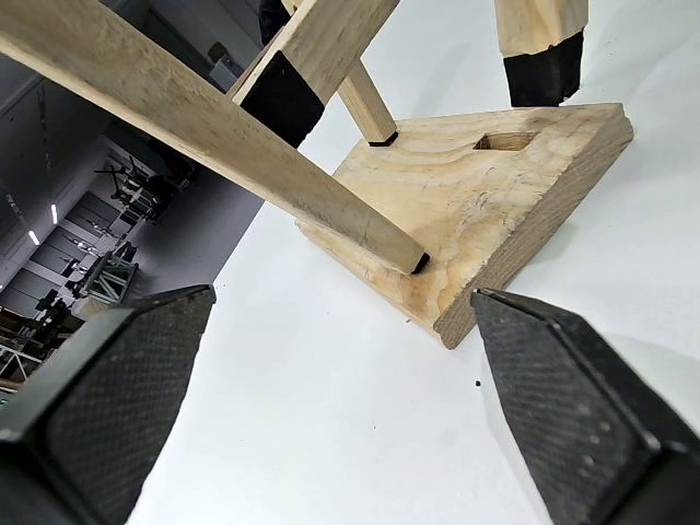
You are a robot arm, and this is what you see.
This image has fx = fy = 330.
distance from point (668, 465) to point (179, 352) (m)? Approximately 0.102 meters
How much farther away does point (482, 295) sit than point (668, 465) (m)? Approximately 0.040 meters
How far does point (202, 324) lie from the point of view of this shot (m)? Approximately 0.097 meters
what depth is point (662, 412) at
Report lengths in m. Approximately 0.061 meters
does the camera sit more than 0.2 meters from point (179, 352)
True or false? False
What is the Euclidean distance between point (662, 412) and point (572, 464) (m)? Approximately 0.021 meters
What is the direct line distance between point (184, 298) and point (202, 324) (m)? Approximately 0.013 meters
